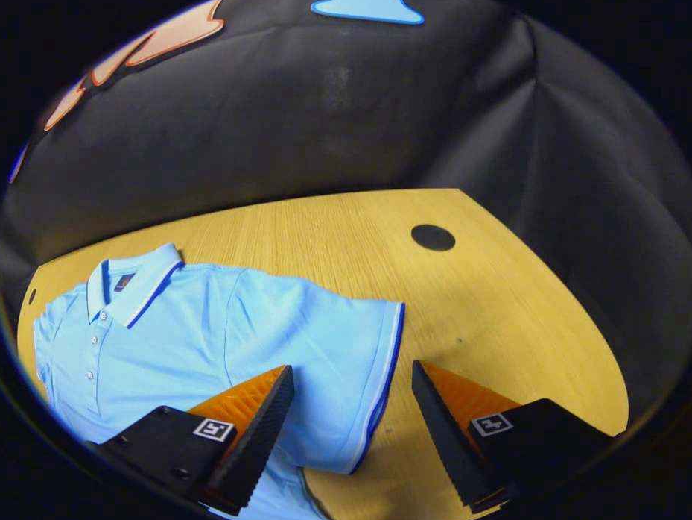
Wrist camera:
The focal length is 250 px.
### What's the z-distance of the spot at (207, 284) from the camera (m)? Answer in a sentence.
The depth is 0.193 metres.

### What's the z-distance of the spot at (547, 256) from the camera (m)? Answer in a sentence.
The depth is 0.470 metres.

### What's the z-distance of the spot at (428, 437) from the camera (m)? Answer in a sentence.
The depth is 0.100 metres.

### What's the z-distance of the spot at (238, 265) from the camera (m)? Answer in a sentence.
The depth is 0.215 metres.

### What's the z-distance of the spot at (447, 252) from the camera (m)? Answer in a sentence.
The depth is 0.237 metres.

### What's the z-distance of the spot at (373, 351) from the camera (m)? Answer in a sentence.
The depth is 0.149 metres.

